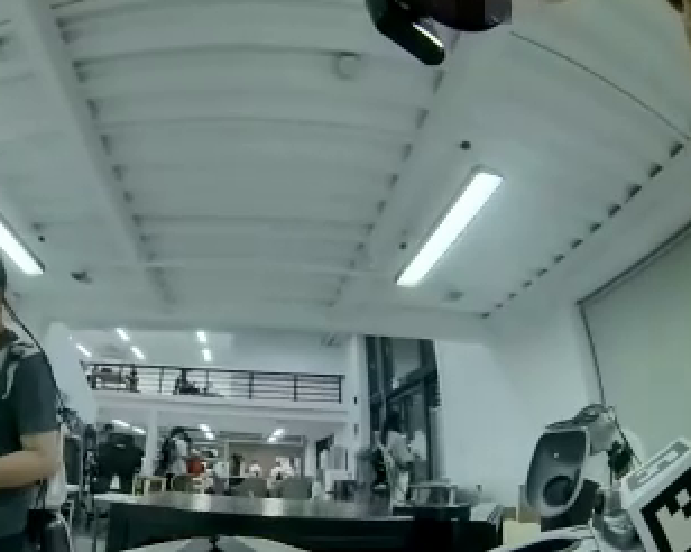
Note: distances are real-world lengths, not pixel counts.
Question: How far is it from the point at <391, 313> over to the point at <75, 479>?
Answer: Just about 13.1 ft.

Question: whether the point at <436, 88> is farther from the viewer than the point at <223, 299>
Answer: no

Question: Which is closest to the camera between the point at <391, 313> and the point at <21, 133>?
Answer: the point at <21, 133>

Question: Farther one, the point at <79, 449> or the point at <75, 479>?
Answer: The point at <79, 449>.

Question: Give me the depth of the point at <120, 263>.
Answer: 8.2 ft from the camera.

